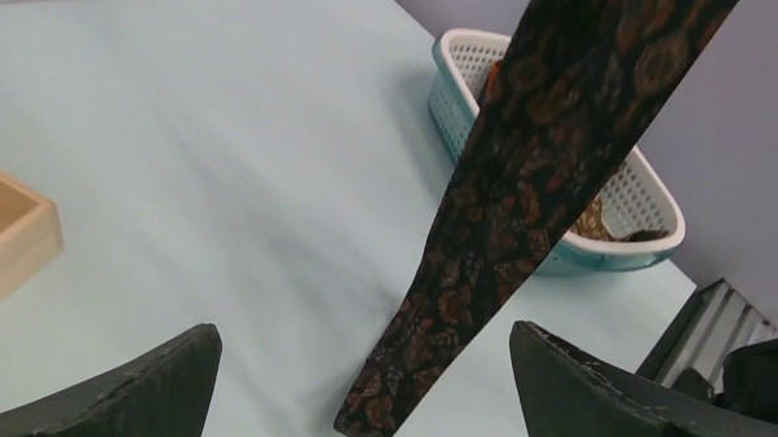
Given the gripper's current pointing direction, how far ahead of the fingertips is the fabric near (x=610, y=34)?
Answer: It's 0.106 meters.
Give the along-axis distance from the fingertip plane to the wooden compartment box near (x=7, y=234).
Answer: About 0.145 meters along the axis.
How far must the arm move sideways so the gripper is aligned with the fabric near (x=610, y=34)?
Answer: 0.095 meters to the right.
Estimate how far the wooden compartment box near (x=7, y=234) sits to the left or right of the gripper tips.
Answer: Approximately 0.235 meters to the left.
